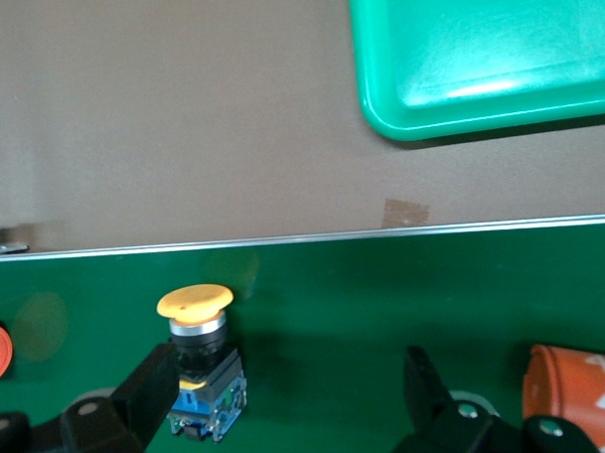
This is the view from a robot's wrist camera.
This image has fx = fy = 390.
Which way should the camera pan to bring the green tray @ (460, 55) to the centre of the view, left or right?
Right.

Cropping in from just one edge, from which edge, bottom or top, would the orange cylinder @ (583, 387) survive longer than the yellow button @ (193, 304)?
Top.

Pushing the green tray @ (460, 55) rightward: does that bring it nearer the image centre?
No.

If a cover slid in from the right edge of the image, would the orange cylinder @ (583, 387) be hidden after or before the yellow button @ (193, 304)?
Before.

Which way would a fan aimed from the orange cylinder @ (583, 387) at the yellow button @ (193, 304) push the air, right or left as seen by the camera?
Left.

